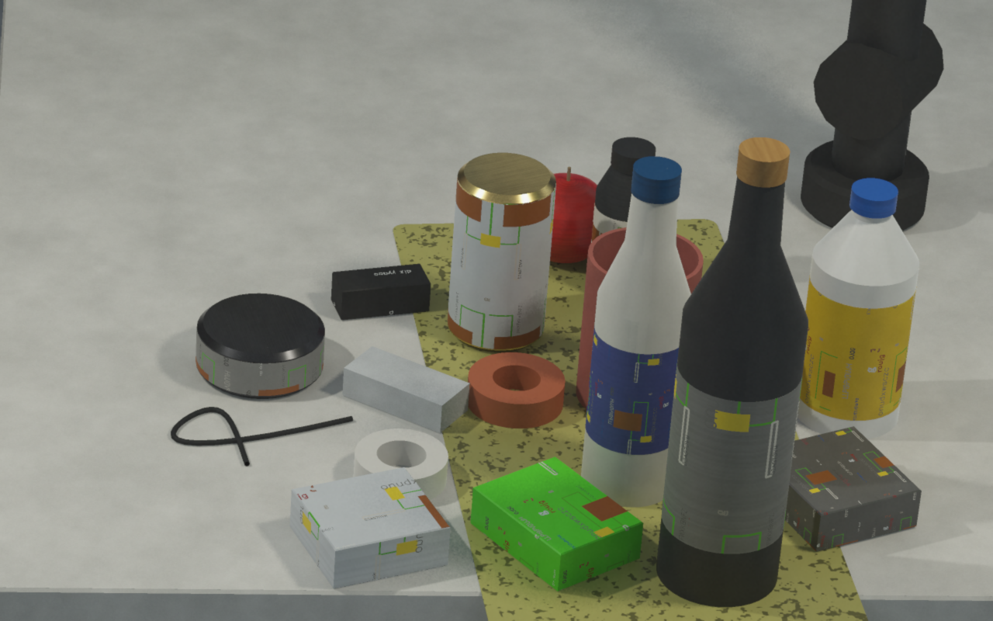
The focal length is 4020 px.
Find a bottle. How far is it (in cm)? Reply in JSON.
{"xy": [735, 402], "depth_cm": 239.7}
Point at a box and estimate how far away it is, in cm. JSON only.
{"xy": [846, 490], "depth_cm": 254.2}
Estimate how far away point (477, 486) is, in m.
2.520
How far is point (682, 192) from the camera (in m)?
2.919
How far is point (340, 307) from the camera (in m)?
2.731
